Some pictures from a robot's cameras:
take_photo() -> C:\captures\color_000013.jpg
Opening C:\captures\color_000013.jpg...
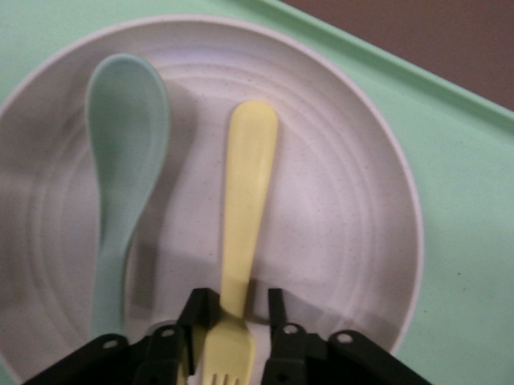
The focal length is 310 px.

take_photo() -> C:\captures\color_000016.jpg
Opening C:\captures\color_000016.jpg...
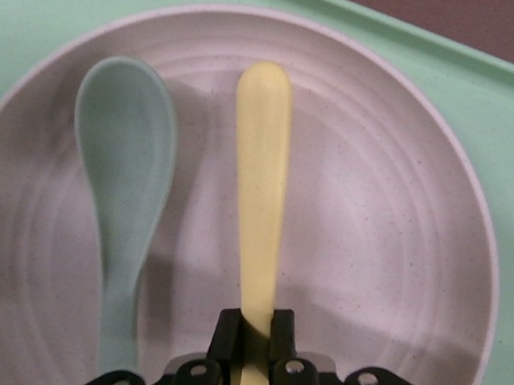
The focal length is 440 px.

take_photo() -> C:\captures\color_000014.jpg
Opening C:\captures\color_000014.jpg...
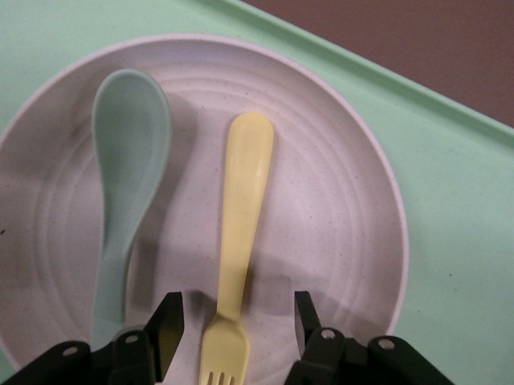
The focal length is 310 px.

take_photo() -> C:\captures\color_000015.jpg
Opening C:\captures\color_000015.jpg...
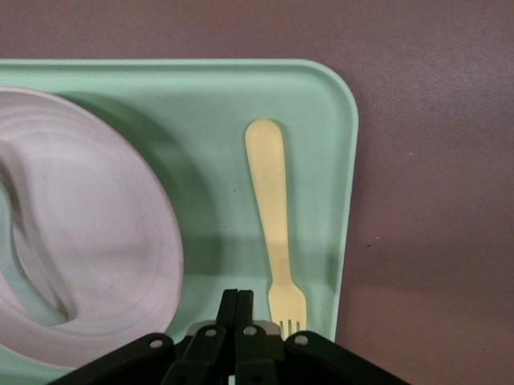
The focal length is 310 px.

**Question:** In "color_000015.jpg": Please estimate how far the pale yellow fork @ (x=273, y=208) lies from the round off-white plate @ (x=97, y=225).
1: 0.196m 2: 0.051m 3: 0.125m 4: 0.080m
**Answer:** 3: 0.125m

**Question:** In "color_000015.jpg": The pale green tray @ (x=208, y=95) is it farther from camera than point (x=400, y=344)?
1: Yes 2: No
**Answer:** 2: No

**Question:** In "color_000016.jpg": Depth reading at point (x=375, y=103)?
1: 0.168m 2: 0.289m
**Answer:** 1: 0.168m

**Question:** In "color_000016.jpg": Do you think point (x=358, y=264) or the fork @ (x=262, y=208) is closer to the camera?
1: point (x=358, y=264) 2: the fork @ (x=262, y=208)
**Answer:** 2: the fork @ (x=262, y=208)

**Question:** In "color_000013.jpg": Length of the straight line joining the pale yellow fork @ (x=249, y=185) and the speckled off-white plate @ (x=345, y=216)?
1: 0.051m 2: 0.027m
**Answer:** 1: 0.051m

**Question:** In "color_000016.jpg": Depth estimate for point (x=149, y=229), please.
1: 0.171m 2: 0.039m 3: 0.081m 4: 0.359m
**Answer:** 1: 0.171m

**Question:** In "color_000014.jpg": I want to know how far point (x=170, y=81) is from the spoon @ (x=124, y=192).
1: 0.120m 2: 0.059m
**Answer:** 2: 0.059m

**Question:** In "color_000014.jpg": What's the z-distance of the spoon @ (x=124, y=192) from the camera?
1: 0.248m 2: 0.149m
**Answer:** 2: 0.149m

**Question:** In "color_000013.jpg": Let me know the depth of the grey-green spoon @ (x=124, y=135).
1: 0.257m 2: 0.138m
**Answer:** 2: 0.138m

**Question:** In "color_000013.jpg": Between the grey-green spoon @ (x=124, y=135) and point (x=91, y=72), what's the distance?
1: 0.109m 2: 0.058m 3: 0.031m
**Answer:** 3: 0.031m

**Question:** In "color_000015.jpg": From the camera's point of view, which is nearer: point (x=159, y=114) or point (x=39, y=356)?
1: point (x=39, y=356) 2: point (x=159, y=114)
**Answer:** 2: point (x=159, y=114)

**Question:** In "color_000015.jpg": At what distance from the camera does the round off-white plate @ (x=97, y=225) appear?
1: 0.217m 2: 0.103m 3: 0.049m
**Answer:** 1: 0.217m

